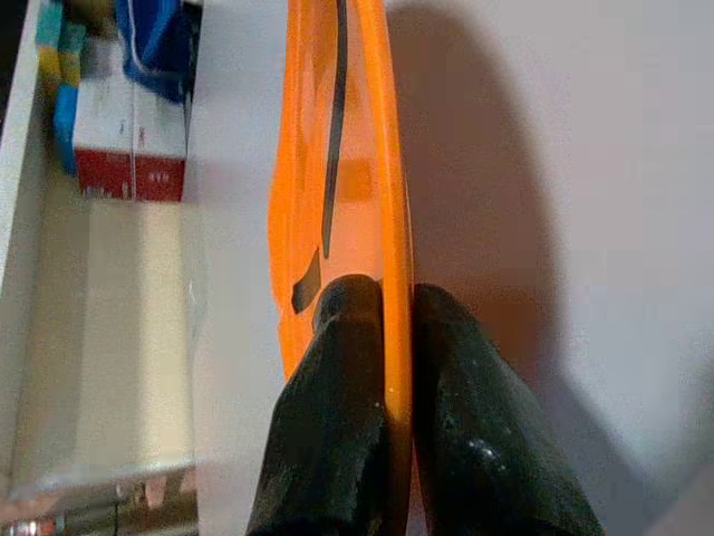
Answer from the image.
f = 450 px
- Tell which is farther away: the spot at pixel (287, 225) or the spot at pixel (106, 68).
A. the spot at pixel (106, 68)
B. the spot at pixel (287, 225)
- A
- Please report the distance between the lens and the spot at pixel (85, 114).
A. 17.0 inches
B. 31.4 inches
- B
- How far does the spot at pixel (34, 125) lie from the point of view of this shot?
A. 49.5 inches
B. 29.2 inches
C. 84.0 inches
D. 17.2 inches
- B
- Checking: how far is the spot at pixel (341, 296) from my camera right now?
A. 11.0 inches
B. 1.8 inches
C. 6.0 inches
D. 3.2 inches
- D
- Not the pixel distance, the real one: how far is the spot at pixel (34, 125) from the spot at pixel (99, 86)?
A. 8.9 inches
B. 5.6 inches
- B
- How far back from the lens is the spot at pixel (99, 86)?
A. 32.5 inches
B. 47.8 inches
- A
